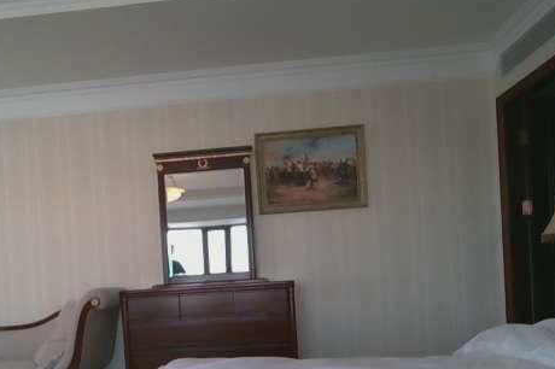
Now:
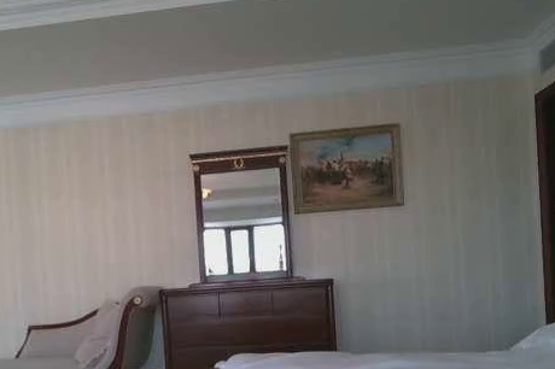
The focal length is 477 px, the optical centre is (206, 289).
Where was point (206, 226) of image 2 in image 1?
[170, 226]
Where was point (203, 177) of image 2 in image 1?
[168, 177]
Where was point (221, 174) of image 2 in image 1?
[185, 174]
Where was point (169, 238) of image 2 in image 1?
[133, 238]
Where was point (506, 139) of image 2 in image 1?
[468, 141]
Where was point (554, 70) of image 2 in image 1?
[514, 74]
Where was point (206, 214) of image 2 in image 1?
[170, 214]
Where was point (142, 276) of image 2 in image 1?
[105, 277]
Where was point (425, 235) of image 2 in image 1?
[388, 237]
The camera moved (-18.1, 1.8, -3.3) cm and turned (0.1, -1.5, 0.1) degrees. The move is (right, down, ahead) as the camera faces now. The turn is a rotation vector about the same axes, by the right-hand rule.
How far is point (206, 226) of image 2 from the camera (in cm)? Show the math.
Match in image 1: (170, 226)
Lens distortion: small
Without the rotation = (170, 226) rotated by (-0.1, 1.5, -0.1) degrees = (182, 227)
Shift in x = 182 - 206 = -24 px
Pixels from centre = 182 - 206 = -24 px
Depth = (focal length * move right - pixels from centre * move ahead) / shift = (477 * (-18.1) - (-24) * (-3.3)) / (-24) = (-8633.7 - 79.2) / (-24) = -8712.9 / (-24) = 363.0 cm
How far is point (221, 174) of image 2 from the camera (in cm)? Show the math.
Match in image 1: (185, 174)
Lens distortion: small
Without the rotation = (185, 174) rotated by (-0.1, 1.5, -0.1) degrees = (197, 175)
Shift in x = 197 - 221 = -24 px
Pixels from centre = 197 - 206 = -9 px
Depth = (focal length * move right - pixels from centre * move ahead) / shift = (477 * (-18.1) - (-9) * (-3.3)) / (-24) = (-8633.7 - 29.7) / (-24) = -8663.4 / (-24) = 361.0 cm
